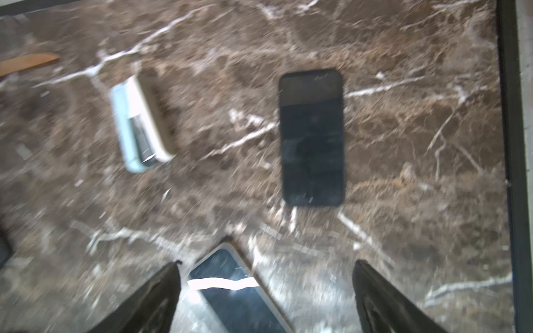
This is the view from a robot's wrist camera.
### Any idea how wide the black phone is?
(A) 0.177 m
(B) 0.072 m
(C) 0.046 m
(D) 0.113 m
(B) 0.072 m

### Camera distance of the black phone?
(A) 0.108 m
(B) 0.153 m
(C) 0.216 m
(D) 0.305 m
(C) 0.216 m

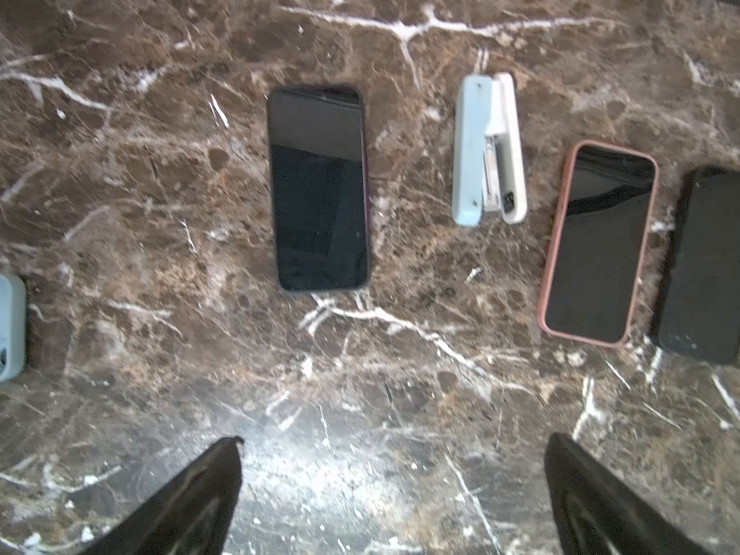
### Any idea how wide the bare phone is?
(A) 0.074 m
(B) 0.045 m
(A) 0.074 m

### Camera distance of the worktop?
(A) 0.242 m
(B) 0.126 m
(A) 0.242 m

